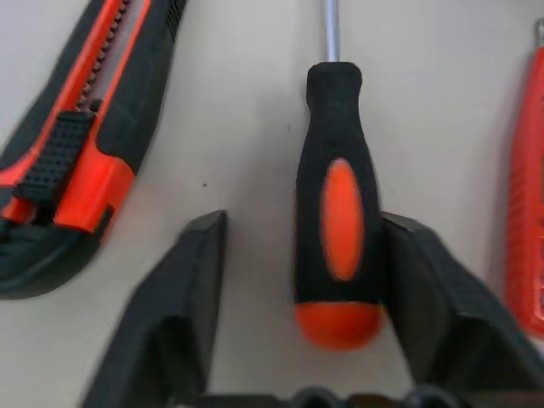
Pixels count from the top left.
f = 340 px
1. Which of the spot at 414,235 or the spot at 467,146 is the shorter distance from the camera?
spot at 414,235
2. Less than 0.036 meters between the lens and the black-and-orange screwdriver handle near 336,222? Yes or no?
no
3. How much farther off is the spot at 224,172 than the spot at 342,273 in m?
0.032
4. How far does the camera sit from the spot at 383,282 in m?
0.086
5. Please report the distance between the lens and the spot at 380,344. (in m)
0.087
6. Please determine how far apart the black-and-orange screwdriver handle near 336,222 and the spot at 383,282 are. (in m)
0.020
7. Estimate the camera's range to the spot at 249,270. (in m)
0.097
